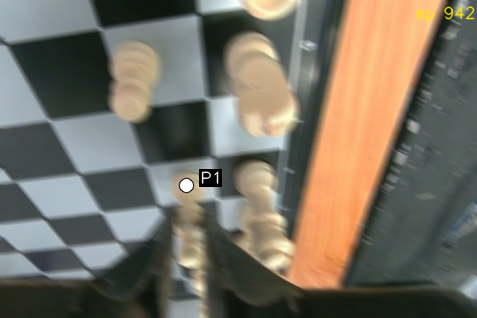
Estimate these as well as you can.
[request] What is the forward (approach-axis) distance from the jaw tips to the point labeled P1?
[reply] 0.5 inches
